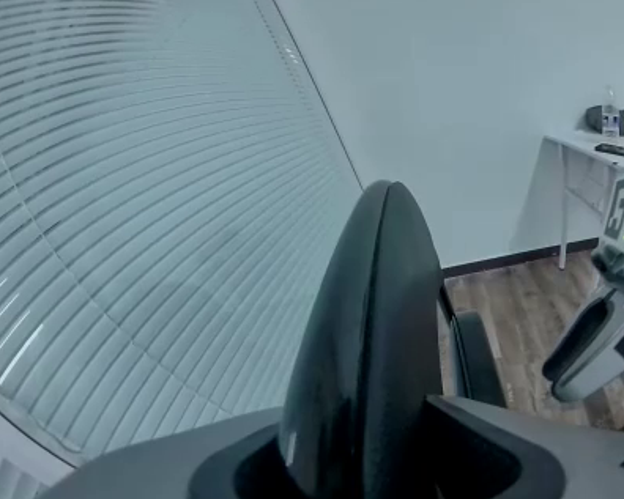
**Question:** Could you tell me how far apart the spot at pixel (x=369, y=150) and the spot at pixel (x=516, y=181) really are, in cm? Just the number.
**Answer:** 75.0

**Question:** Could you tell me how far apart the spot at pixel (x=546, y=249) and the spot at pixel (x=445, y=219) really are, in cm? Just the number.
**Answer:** 69.6

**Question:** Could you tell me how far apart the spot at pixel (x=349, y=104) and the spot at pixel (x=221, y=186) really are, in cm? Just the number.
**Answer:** 79.1

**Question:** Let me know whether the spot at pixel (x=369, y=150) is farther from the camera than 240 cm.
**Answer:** No

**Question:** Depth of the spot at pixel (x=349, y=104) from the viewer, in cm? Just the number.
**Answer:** 98.4

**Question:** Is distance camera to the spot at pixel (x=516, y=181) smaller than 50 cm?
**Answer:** No

